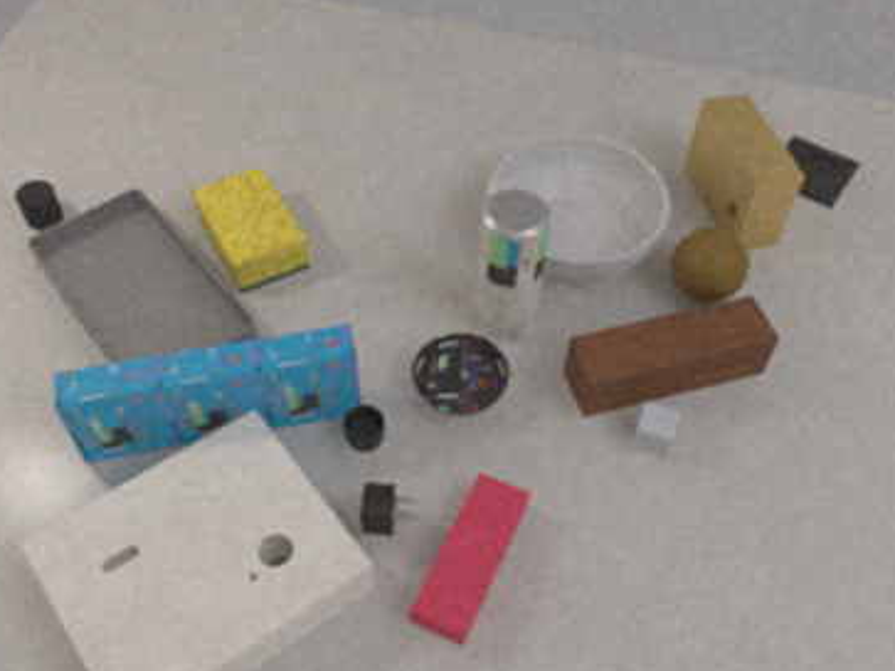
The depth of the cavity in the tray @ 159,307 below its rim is 2.4 centimeters.
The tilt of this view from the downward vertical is 38°.
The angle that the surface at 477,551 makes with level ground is 0°.
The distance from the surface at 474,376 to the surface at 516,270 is 10.2 centimeters.
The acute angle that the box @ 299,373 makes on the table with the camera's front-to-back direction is 75°.
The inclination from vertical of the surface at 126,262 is 90°.
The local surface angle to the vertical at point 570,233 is 90°.
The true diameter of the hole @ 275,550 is 2.5 centimeters.
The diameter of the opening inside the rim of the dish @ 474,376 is 7.8 centimeters.
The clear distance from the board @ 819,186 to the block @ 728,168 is 2.7 centimeters.
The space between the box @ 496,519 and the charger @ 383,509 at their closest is 2.8 centimeters.
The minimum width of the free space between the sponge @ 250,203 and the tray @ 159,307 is 1.4 centimeters.
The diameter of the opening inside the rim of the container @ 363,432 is 2.9 centimeters.
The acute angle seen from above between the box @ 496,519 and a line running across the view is 65°.
